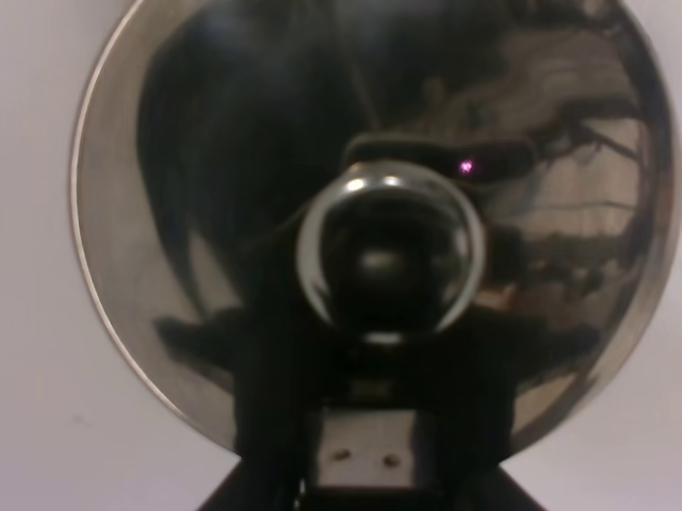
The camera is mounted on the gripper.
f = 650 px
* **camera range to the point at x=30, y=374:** 357 mm.
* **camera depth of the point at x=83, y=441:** 362 mm.
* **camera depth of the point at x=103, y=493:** 362 mm.
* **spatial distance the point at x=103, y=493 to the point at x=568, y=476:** 254 mm.
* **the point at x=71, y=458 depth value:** 361 mm.
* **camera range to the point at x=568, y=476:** 353 mm.
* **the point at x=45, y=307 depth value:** 357 mm.
